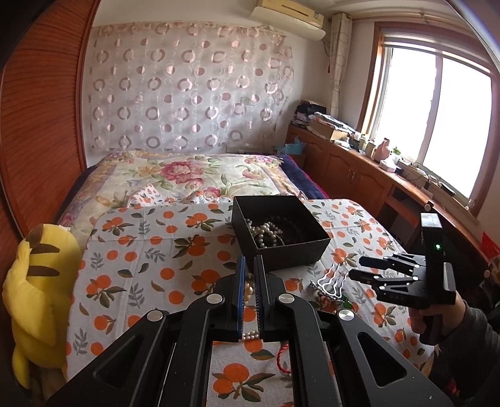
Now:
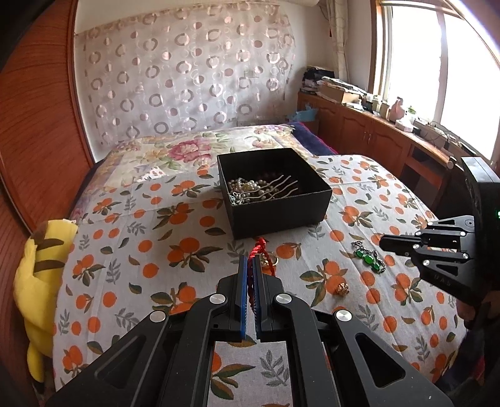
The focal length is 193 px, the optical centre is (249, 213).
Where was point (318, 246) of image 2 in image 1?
[315, 281]
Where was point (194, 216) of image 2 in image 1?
[211, 249]
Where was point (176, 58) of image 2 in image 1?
[179, 74]
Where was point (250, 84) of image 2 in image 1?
[244, 111]
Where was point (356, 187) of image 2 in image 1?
[344, 231]
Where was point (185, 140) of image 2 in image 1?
[177, 160]
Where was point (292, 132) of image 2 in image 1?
[280, 165]
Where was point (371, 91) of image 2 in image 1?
[359, 130]
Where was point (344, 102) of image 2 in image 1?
[332, 139]
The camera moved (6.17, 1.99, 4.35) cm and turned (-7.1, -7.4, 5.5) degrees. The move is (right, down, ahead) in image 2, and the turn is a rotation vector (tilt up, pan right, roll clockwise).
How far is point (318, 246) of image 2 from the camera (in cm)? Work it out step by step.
In image 1: (315, 281)
Lens distortion: too large to triangulate
Estimated depth: about 23.1 cm
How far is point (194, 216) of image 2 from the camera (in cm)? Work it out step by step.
In image 1: (211, 249)
Lens distortion: small
With the camera's turn undone = (211, 249) rotated by (7.1, 7.4, -5.5) degrees = (239, 226)
Disparity in x = 239 - 194 = 45 px
Pixels from centre = 239 - 249 = -10 px
Depth = (focal length * move right - pixels from centre * move ahead) / disparity = (193 * 6.17 - (-10) * 4.35) / 45 = (1190.81 - (-43.5)) / 45 = 1234.31 / 45 = 27.4 cm
